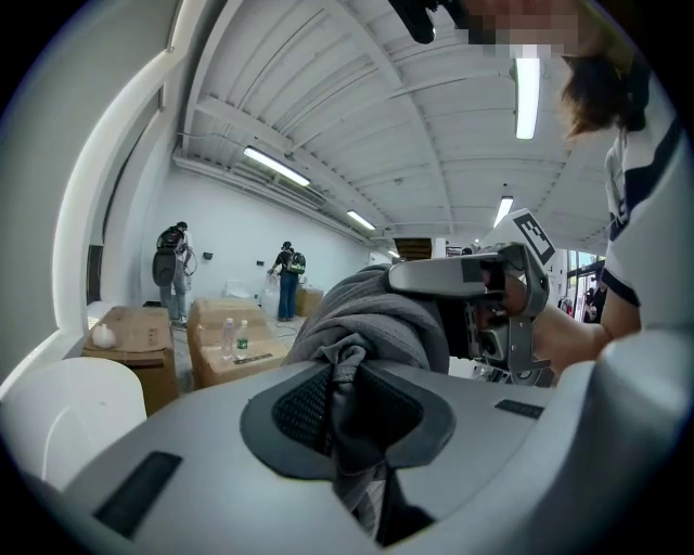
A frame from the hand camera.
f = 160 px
is the point at (393,158) behind the point at (406,314) depth-wise
a. Yes b. No

a

Depth to the point at (398,206), please.
a. 341cm b. 122cm c. 73cm d. 204cm

a

distance camera the point at (211,383)
a. 31cm b. 61cm

b

Determine the distance from the point at (244,234) to the point at (393,158).
a. 159cm b. 296cm

b

For the log: distance between the point at (292,132) and the point at (398,206)?
a. 259cm b. 158cm

a

Tell me the distance from the viewpoint to the point at (303,177).
a. 233cm b. 157cm c. 106cm

a

